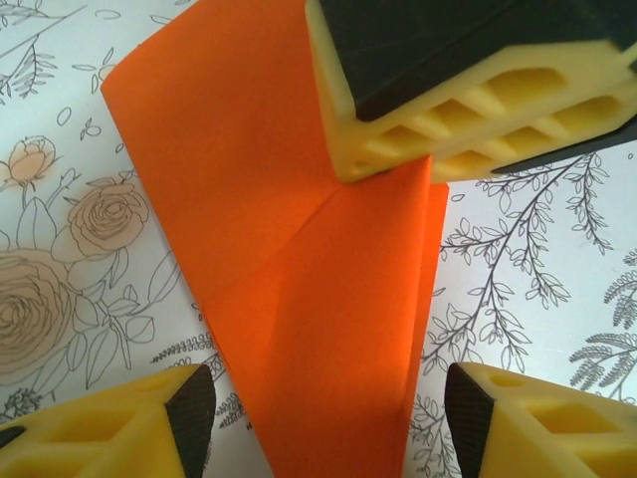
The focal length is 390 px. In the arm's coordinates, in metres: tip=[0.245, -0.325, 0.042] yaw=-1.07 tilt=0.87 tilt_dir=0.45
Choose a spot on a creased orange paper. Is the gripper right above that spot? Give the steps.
Creased orange paper: at (299, 300)
Where the gripper would land: (326, 384)
Gap right in the image ≈ -0.007 m
Gap up in the image ≈ 0.024 m
Image right, in the arm's axes = (cos(yaw), sin(yaw)) = (cos(-1.07), sin(-1.07)) = (0.480, -0.877)
Image up, in the arm's axes = (-sin(yaw), cos(yaw)) = (0.877, 0.480)
Move = gap right · image right + gap up · image up = -0.007 · (0.480, -0.877) + 0.024 · (0.877, 0.480) = (0.018, 0.018) m
New position = tip + move = (0.245, -0.325) + (0.018, 0.018) = (0.263, -0.307) m
Length of the move = √(0.018² + 0.018²) = 0.025 m
Lined up (within 0.02 m)? 0.025 ≥ 0.02, so no
